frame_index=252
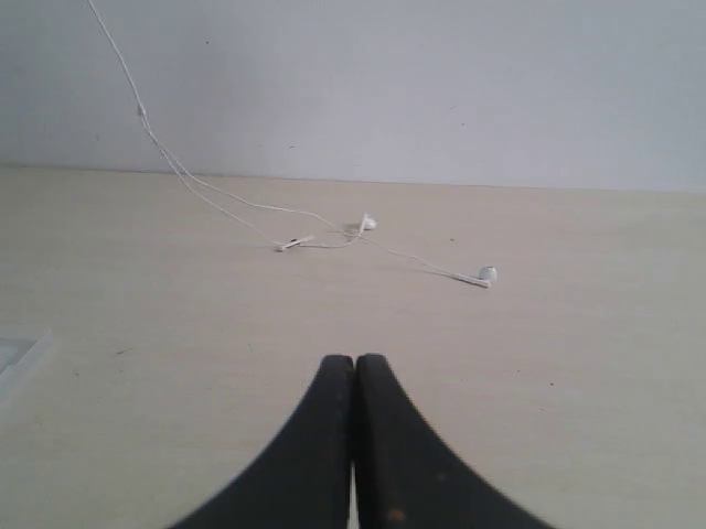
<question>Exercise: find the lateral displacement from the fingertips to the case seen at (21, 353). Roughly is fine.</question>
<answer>245mm left</answer>
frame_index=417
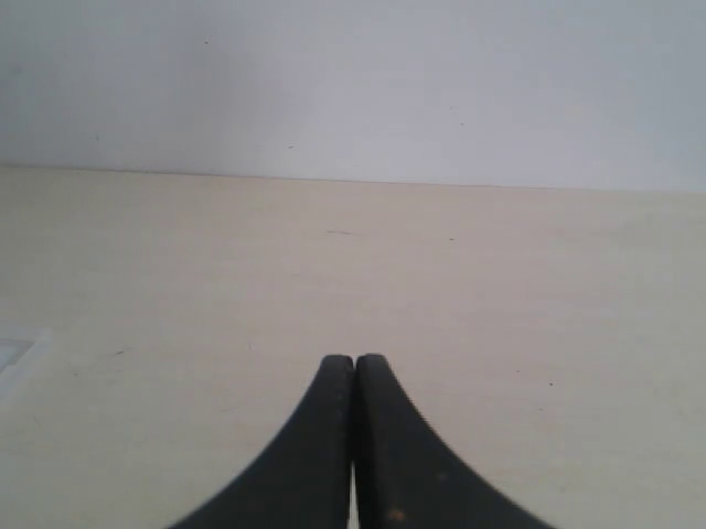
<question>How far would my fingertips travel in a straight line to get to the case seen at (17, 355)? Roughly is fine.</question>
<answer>approx. 387mm</answer>
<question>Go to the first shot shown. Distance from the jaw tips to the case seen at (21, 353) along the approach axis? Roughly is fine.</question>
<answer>approx. 259mm</answer>
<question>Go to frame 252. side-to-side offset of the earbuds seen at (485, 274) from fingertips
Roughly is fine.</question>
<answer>132mm right</answer>
